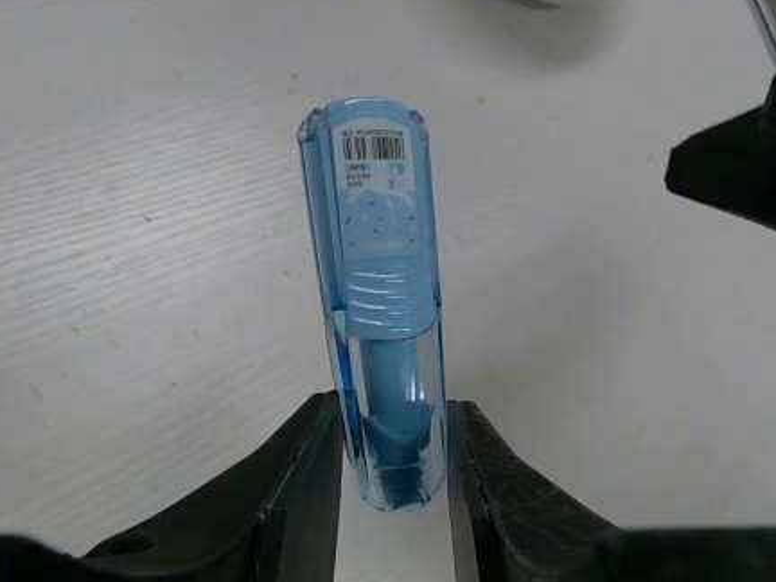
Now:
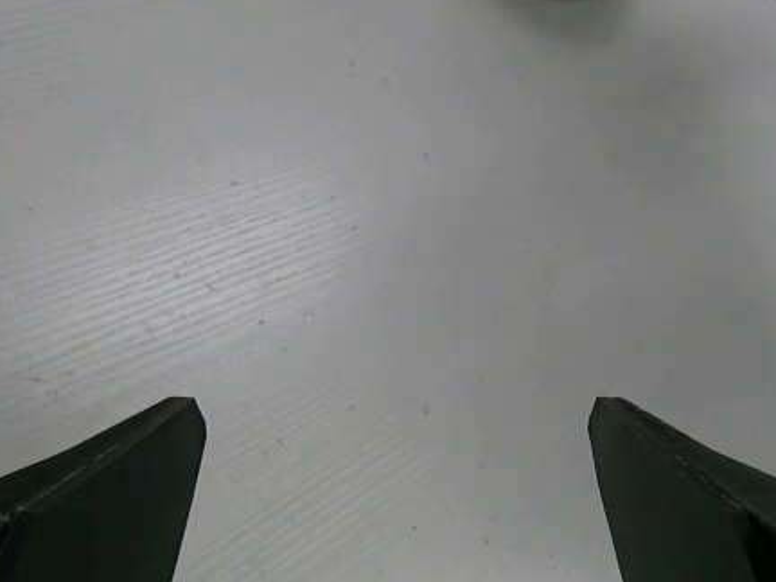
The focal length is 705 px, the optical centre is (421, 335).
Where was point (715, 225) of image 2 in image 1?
[674, 266]
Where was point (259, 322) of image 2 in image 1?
[173, 384]
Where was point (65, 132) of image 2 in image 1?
out of view
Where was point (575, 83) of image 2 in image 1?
[541, 106]
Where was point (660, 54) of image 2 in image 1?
[631, 75]
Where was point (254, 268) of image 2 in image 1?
[169, 321]
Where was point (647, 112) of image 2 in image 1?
[614, 140]
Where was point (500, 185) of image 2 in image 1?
[453, 222]
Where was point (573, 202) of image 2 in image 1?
[531, 241]
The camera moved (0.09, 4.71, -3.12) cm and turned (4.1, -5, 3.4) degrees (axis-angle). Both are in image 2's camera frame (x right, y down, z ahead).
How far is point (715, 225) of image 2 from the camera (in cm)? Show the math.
Same point in image 1: (674, 266)
Lens distortion: small
Corrected for the turn = (674, 266) rotated by (-4.1, 5, -3.4) degrees = (741, 298)
Shift in y = 298 - 225 = 73 px
Pixels from centre = 298 - 335 = -37 px
Depth = (focal length * move down - pixels from centre * move ahead) / shift = (705 * 4.71 - (-37) * (-3.12)) / 73 = (3320.55 - 115.44) / 73 = 3205.11 / 73 = 43.9 cm
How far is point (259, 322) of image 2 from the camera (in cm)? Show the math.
Same point in image 1: (173, 384)
Lens distortion: small
Corrected for the turn = (173, 384) rotated by (-4.1, 5, -3.4) degrees = (243, 446)
Shift in y = 446 - 322 = 124 px
Pixels from centre = 446 - 335 = 111 px
Depth = (focal length * move down - pixels from centre * move ahead) / shift = (705 * 4.71 - 111 * (-3.12)) / 124 = (3320.55 - (-346.32)) / 124 = 3666.87 / 124 = 29.6 cm
